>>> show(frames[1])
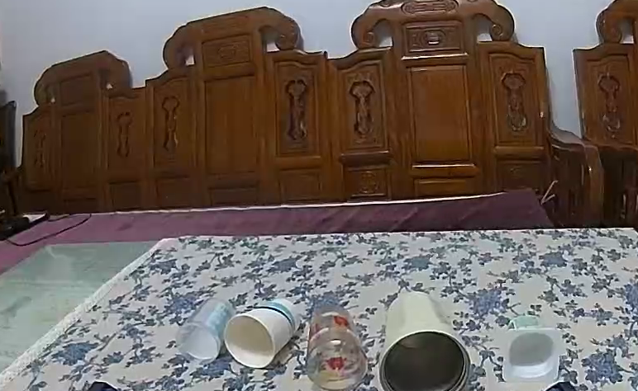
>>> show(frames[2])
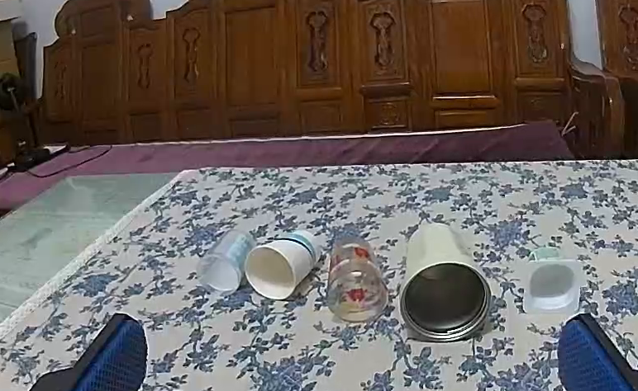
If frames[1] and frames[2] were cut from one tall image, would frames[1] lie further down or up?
up
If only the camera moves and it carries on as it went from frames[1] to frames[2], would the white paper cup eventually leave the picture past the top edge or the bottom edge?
the top edge
